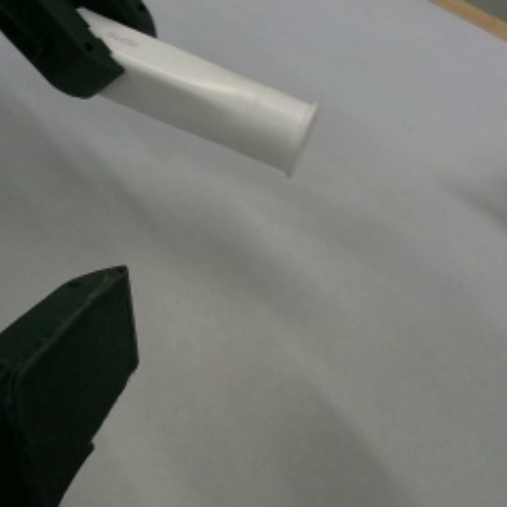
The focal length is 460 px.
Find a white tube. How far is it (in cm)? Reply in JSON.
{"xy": [174, 87], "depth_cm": 14.4}
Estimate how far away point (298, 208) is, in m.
0.217
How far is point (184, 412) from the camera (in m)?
0.149
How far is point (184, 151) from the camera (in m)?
0.233
